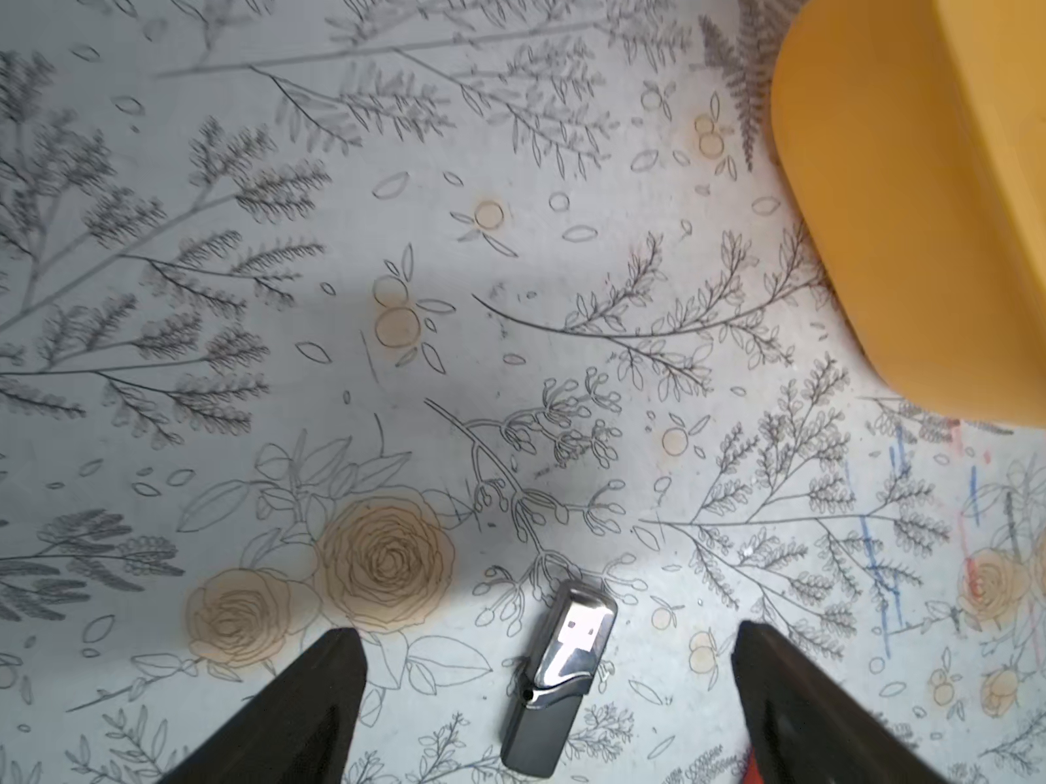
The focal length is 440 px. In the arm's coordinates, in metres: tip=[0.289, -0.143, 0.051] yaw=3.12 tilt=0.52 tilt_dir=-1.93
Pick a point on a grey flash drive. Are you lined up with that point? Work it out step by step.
Grey flash drive: pixel (557, 676)
Spot straight below the gripper: (513, 569)
Error right in the picture ≈ 0.013 m
Error up in the picture ≈ -0.029 m
Picture right, in the arm's axes = (cos(yaw), sin(yaw)) = (cos(3.12), sin(3.12)) = (-1.000, 0.022)
Picture up, in the arm's axes = (-sin(yaw), cos(yaw)) = (-0.022, -1.000)
Move = error right · picture right + error up · picture up = 0.013 · (-1.000, 0.022) + (-0.029) · (-0.022, -1.000) = (-0.012, 0.029) m
Target = tip + move = (0.289, -0.143) + (-0.012, 0.029) = (0.277, -0.114) m
Distance to move = √((-0.012)² + 0.029²) = 0.031 m
Lined up (within 0.02 m)? 0.031 ≥ 0.02, so no
